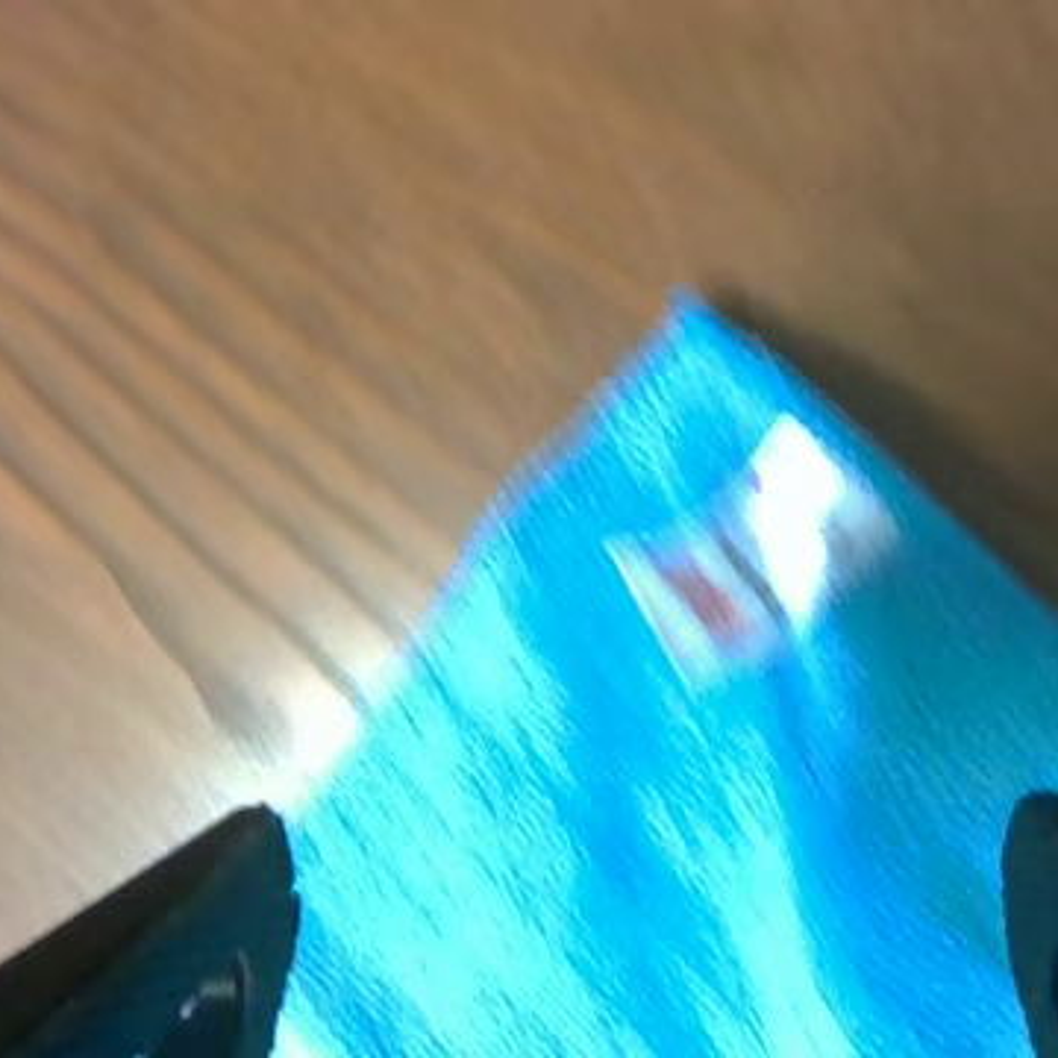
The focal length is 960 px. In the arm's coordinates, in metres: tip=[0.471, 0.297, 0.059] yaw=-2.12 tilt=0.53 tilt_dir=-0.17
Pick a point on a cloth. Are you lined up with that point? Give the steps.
Cloth: pixel (648, 856)
Going straight down, the gripper lands at: (710, 763)
Error right in the picture ~ -0.010 m
Error up in the picture ~ -0.016 m
Picture right, in the arm's axes = (cos(yaw), sin(yaw)) = (cos(-2.12), sin(-2.12)) = (-0.522, -0.853)
Picture up, in the arm's axes = (-sin(yaw), cos(yaw)) = (0.853, -0.522)
Move = error right * picture right + error up * picture up = -0.010 * (-0.522, -0.853) + (-0.016) * (0.853, -0.522) = (-0.008, 0.017) m
Target = tip + move = (0.471, 0.297) + (-0.008, 0.017) = (0.463, 0.314) m
Distance to move = sqrt((-0.008)**2 + 0.017**2) = 0.019 m
Lined up (within 0.02 m)? 0.019 < 0.02, so yes
